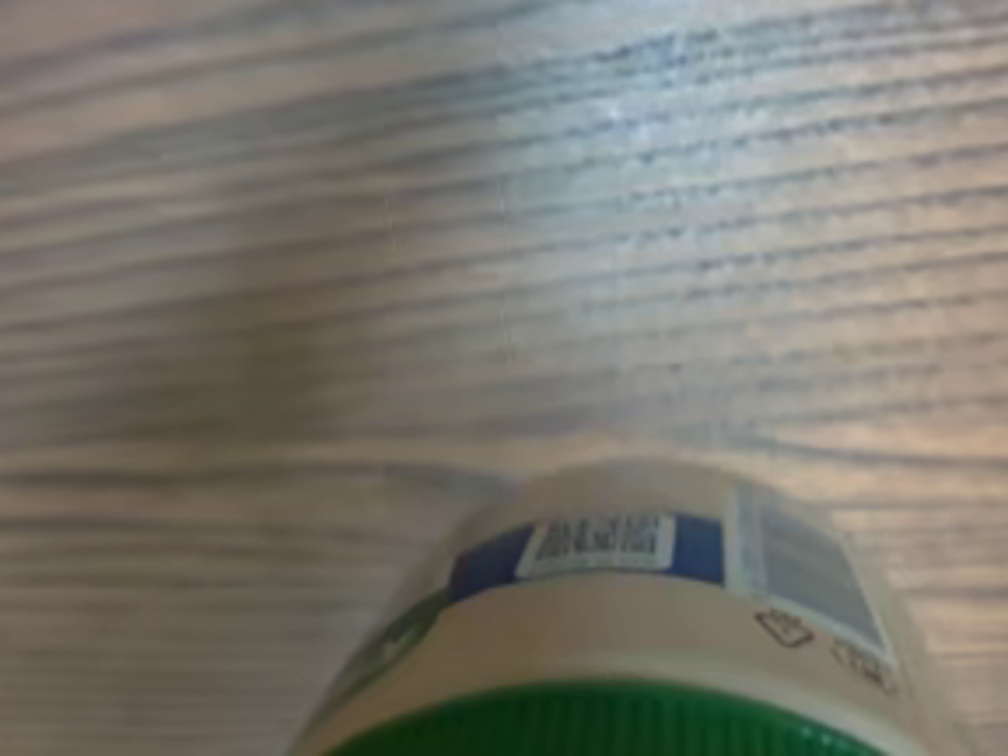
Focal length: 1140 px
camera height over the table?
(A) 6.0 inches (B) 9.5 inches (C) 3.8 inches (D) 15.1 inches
B
